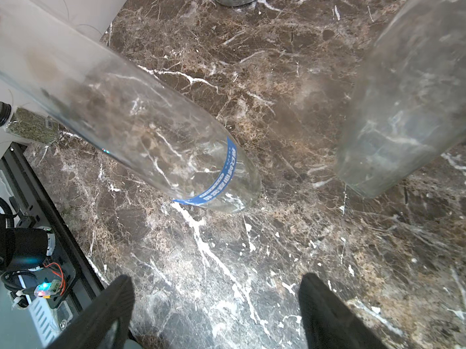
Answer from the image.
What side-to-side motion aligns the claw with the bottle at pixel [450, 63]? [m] 0.086 metres right
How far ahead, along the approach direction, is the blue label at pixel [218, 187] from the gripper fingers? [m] roughly 0.086 metres
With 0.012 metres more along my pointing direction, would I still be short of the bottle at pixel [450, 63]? yes
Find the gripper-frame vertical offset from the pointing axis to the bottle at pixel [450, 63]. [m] 0.081 metres up
